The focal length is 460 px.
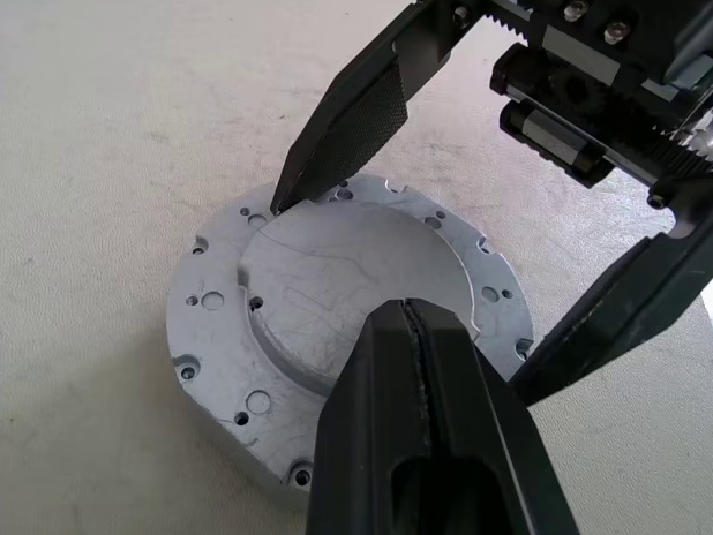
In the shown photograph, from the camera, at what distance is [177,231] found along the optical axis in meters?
0.17

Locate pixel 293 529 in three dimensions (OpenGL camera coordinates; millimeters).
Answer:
(-17, -72, -122)

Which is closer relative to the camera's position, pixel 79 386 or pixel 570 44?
pixel 570 44

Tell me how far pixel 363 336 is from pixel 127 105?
0.611ft

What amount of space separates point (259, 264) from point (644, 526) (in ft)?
0.45

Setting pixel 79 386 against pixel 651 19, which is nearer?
pixel 651 19

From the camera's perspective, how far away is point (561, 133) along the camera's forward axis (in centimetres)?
12.9

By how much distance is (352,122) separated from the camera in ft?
0.41

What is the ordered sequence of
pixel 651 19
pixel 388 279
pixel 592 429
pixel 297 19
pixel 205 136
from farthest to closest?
pixel 297 19
pixel 205 136
pixel 592 429
pixel 388 279
pixel 651 19

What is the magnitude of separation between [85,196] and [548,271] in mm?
190

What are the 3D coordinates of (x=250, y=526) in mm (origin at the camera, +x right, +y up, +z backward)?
(-28, -70, -120)

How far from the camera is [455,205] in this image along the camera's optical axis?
0.692 feet

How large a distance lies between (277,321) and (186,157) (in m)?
0.12

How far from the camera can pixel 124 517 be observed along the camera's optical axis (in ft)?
0.38

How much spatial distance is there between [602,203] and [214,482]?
0.22 metres

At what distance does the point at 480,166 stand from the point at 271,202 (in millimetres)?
130

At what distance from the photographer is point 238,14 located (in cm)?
27.0

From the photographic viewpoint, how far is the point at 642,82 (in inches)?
3.80

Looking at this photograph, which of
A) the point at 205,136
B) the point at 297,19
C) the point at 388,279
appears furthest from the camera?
the point at 297,19

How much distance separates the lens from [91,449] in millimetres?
124

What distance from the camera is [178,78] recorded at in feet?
0.74

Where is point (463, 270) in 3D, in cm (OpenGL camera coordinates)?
(2.9, -0.1, -12.4)

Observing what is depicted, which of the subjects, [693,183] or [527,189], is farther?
[527,189]
